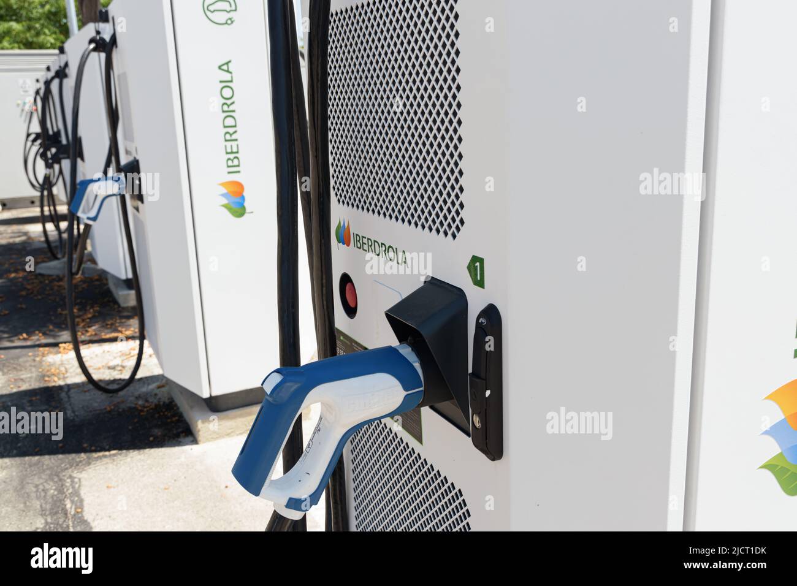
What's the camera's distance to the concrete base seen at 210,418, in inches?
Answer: Roughly 143.8 inches from the viewpoint.
